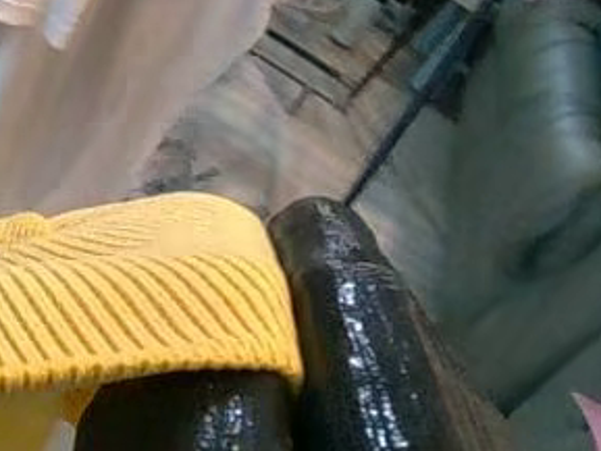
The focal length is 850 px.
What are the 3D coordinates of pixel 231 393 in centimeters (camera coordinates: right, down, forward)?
(-0.5, 1.2, 5.9)

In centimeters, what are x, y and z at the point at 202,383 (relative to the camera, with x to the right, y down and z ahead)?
(-0.7, 1.1, 5.9)

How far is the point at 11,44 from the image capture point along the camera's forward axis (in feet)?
1.792

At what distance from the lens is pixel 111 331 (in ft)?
0.199

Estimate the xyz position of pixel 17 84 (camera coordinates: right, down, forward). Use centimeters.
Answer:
(-20.4, -10.2, 58.5)

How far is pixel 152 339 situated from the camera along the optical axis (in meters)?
0.060

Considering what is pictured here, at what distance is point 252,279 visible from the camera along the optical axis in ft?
0.224

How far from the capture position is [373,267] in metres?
0.075

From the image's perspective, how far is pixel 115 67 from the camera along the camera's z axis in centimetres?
71.7

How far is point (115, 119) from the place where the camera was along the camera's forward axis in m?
0.750

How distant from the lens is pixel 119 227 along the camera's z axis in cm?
7.4

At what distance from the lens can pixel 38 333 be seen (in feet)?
0.197
